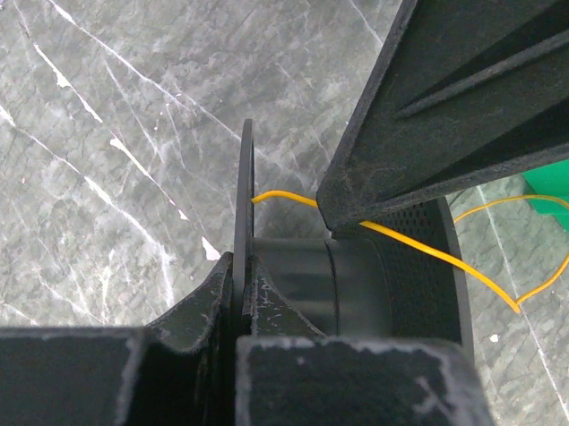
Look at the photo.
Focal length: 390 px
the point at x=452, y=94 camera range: 99 mm.
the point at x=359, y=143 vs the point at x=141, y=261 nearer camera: The point at x=359, y=143.
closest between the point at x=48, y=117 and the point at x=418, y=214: The point at x=418, y=214.
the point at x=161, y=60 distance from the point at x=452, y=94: 278 mm.
